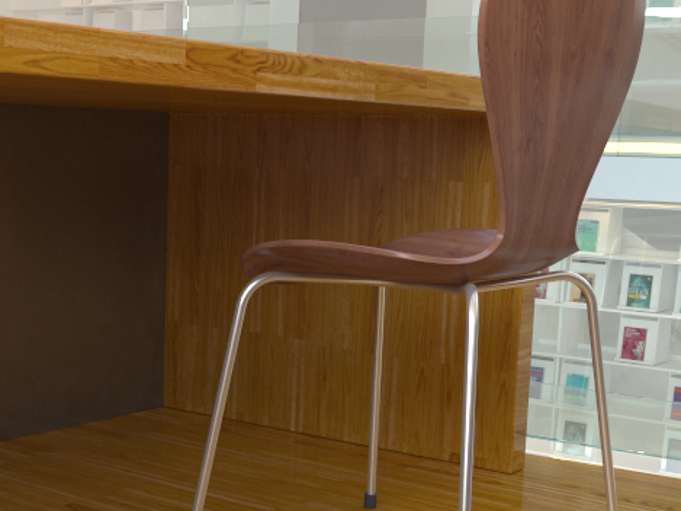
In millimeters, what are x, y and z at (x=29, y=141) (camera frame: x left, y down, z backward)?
(512, -189, -2102)

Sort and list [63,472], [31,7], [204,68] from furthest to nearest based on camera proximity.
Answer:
[31,7] → [63,472] → [204,68]

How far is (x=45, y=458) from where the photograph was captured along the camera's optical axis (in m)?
2.00

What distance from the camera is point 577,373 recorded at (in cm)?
212

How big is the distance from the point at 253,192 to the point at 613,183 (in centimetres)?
62

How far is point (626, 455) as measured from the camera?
281 inches

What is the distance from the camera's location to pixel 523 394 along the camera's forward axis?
2.05 meters

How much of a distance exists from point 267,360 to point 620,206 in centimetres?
66

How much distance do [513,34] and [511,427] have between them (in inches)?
35.6

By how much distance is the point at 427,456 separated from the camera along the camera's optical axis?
2118 millimetres

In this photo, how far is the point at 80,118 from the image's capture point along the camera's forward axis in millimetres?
2197

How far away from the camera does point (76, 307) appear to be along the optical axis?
2219 mm

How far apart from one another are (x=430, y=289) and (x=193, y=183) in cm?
97

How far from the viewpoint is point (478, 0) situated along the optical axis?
217 cm

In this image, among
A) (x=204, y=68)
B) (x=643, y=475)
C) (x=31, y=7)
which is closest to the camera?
(x=204, y=68)

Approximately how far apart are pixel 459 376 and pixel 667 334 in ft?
1.06

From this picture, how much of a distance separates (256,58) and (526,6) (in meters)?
0.30

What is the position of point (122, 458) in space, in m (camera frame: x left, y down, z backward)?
(0.35, 0.32, -2.02)

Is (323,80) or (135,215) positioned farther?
(135,215)

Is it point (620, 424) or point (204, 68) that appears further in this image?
point (620, 424)

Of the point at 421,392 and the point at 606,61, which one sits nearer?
the point at 606,61

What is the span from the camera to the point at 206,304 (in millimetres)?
2363

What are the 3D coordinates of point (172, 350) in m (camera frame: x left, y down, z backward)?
(0.32, 0.18, -2.41)
